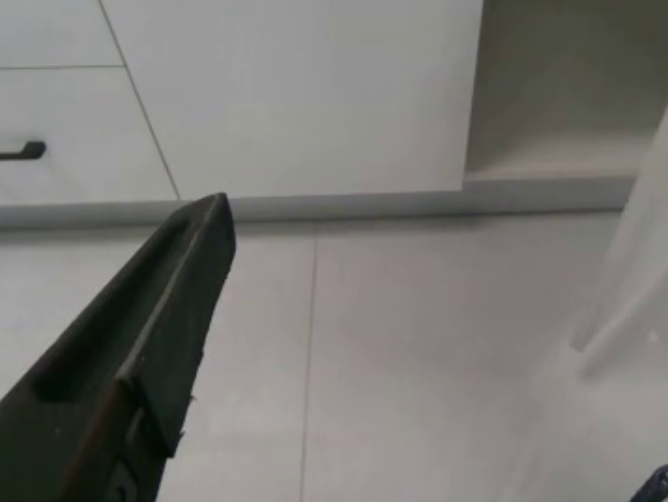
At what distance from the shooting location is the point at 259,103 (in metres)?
0.75

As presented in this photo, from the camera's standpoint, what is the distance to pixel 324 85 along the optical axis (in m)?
0.73

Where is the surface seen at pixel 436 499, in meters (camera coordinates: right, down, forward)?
(0.119, 0.285, 0.713)

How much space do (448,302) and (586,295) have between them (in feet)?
0.65

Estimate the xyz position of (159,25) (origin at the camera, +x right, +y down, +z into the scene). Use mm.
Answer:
(-180, -236, 677)

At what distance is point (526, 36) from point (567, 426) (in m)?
0.65

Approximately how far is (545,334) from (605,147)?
29.0 cm

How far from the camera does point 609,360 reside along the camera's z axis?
2.611ft

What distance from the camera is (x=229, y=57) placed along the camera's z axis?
27.67 inches

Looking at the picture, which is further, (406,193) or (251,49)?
(406,193)

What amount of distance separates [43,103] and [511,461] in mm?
690

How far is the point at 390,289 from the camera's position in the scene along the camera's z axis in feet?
2.92

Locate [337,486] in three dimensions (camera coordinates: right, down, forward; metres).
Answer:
(0.006, 0.272, 0.734)

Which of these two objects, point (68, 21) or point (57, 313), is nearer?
point (68, 21)

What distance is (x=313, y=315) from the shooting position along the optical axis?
0.88m

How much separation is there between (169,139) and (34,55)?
16.5 cm

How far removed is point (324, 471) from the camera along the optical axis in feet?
2.45

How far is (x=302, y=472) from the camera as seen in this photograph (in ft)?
2.45

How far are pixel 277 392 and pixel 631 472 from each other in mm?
444

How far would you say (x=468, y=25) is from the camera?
0.66m
